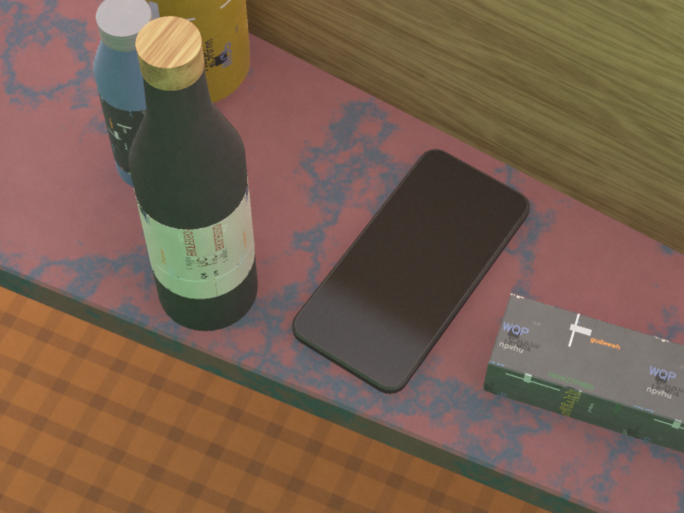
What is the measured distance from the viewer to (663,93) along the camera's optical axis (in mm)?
752

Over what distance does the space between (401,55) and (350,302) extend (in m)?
0.157

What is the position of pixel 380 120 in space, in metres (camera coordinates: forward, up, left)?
(0.904, 0.088, -0.025)

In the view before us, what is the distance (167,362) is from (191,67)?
3.136 ft

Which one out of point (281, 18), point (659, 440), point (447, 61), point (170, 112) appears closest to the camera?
point (170, 112)

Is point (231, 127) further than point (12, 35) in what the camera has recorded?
No

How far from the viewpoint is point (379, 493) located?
58.68 inches

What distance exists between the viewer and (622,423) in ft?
2.574

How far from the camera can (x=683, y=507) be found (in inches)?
30.48

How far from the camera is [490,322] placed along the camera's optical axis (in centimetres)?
83.1

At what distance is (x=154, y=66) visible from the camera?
2.085ft

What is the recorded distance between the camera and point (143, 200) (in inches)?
28.43

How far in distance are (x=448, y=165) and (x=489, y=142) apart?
3.0 cm

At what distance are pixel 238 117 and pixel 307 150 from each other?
0.051 meters

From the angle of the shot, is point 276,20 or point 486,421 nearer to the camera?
point 486,421

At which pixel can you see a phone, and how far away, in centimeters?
(410, 270), 83.9 centimeters

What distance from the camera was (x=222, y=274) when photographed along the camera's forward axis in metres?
0.775

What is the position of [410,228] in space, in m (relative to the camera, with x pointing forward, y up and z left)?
(0.854, 0.017, -0.042)
